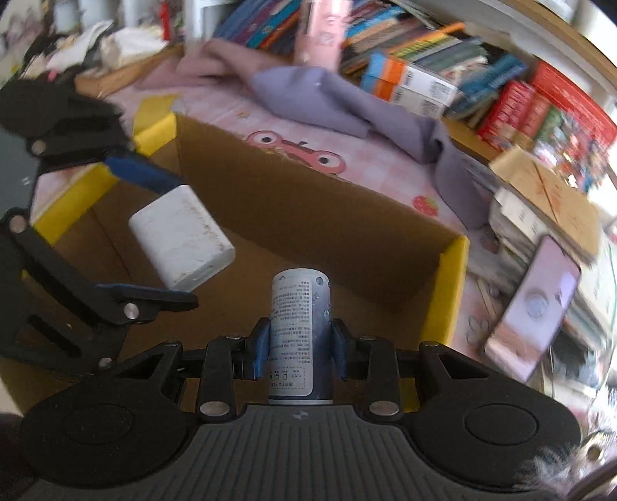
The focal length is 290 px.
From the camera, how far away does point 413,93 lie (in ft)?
1.304

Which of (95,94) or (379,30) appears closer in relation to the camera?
(379,30)

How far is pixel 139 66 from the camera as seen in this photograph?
1.530ft

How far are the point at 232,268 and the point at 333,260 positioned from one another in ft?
0.309

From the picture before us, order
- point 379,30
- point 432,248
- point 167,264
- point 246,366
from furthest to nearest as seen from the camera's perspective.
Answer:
point 379,30 > point 432,248 > point 167,264 > point 246,366

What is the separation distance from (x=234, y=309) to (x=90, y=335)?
0.156m

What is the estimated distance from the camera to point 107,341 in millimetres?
92

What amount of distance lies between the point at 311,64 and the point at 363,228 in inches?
15.47

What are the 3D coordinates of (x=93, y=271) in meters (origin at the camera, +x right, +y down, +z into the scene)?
(-0.168, 0.012, 0.193)

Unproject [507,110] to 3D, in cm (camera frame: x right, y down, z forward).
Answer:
(36.7, -25.9, 35.9)

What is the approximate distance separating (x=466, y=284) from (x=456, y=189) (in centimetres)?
16.1

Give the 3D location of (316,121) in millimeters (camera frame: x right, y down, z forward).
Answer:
(26, -205, 405)

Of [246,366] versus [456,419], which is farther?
[246,366]

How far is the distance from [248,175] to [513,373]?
0.999 feet

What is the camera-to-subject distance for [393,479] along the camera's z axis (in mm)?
35

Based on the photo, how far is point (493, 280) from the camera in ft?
0.885

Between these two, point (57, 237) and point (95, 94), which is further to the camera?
point (95, 94)

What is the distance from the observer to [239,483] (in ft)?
0.114

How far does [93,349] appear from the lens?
84 mm

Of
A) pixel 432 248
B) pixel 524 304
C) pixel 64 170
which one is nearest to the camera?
pixel 432 248

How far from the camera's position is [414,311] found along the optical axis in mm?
184

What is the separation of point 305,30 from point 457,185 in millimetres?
354

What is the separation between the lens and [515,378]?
0.678 ft
